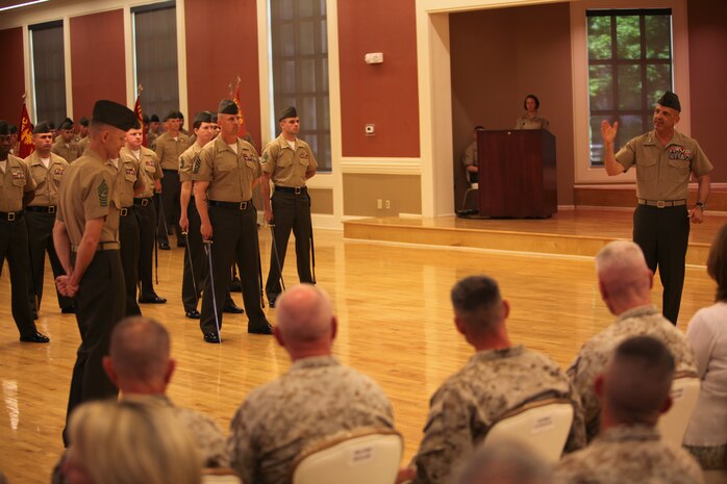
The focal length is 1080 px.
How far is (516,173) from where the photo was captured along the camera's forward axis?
12.3m

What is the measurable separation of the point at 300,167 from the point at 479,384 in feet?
18.8

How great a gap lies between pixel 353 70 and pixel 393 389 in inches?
340

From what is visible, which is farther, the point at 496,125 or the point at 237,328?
the point at 496,125

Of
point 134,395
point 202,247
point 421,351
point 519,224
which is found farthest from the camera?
point 519,224

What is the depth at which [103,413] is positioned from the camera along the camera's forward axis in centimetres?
185

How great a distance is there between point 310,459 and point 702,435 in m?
1.58

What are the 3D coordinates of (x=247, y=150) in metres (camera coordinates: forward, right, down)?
(7.20, -0.77, -0.61)

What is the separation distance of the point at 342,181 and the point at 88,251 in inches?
372

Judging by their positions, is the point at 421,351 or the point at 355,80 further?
the point at 355,80

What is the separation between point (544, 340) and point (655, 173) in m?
1.24

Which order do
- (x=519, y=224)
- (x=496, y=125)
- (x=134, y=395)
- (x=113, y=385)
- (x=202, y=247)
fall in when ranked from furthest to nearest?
(x=496, y=125) → (x=519, y=224) → (x=202, y=247) → (x=113, y=385) → (x=134, y=395)

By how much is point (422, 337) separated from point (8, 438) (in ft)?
9.44

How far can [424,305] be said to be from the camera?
8.27 meters

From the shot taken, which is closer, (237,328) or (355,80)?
(237,328)

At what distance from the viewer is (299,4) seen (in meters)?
14.5

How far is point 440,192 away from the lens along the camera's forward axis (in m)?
13.1

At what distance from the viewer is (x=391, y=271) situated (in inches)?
402

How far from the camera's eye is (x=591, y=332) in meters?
6.94

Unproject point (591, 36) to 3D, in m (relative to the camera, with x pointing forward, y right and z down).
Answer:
(14.21, 3.00, -2.70)

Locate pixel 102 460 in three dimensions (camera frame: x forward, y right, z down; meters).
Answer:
(1.78, -0.43, 0.36)

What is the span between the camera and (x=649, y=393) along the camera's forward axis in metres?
2.29

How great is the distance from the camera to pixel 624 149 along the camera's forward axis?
6.78 meters
